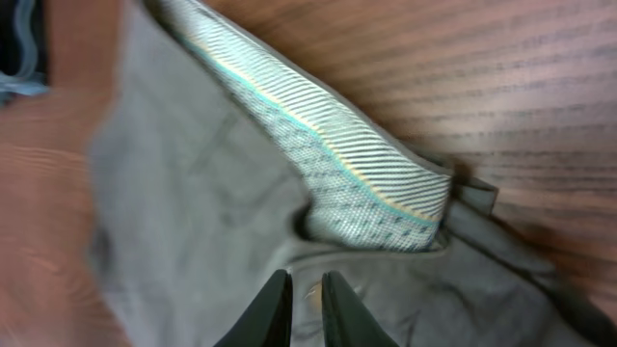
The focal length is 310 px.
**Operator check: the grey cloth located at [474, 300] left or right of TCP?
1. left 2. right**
2

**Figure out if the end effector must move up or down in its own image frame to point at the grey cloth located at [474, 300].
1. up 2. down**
2

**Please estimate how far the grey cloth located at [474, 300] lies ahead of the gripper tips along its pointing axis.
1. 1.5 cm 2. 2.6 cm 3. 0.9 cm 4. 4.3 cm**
2

